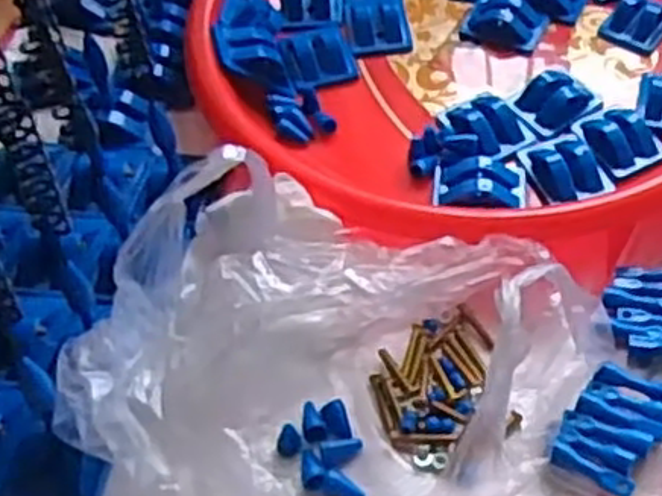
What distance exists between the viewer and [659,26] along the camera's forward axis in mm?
529

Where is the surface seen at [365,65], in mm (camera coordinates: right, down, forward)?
(19, -99, 534)

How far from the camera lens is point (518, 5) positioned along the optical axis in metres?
0.539

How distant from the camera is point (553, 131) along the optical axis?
486 mm

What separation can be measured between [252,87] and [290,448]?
19.6 cm

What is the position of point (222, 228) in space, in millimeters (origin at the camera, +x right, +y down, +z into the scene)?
(-45, -9, 446)

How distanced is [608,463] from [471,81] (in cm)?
23.5

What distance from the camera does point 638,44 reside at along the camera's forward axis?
53.0cm

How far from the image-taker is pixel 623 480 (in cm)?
36.1

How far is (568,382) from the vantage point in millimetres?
389

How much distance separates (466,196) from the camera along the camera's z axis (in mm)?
456

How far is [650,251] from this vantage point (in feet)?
1.458

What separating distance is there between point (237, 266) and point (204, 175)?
3.7 centimetres

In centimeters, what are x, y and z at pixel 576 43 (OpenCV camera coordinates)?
(13.8, -11.6, 53.6)

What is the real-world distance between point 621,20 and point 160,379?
12.87 inches

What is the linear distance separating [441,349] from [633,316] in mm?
84

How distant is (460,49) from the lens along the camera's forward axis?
53.6 centimetres

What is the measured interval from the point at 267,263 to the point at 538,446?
0.127m
